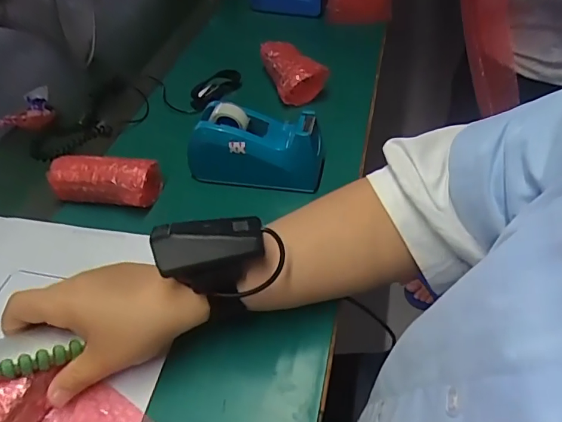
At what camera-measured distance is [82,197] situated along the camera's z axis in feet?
1.517

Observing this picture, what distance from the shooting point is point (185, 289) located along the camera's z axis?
308 millimetres

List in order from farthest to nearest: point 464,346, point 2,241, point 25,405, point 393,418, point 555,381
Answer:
point 2,241
point 25,405
point 393,418
point 464,346
point 555,381

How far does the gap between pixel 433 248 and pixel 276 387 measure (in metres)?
0.158

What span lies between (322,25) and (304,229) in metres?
0.554

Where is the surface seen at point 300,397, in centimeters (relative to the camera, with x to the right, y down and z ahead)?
(1.5, 14.0, 32.4)

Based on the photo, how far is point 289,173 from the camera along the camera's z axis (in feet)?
1.486

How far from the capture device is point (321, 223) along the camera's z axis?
12.83 inches

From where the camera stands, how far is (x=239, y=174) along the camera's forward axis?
1.541ft

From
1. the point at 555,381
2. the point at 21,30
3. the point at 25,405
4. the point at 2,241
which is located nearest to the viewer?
the point at 555,381

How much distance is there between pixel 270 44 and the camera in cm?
59.8

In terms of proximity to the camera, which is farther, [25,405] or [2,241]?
[2,241]

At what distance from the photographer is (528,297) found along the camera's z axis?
0.588 feet

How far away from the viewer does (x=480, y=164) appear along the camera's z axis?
0.273 metres

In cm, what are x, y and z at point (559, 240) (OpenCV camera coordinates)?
(11.9, 1.3, 17.7)

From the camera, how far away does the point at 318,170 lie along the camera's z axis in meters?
0.460

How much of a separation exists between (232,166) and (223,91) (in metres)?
0.208

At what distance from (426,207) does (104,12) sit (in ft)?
3.288

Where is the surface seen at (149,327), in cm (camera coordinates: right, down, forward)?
(-9.0, 8.0, 30.5)

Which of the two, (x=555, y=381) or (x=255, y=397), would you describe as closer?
(x=555, y=381)

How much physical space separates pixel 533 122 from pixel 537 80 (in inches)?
16.04

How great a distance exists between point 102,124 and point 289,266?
36.3 centimetres

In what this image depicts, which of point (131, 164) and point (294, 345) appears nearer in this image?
point (294, 345)
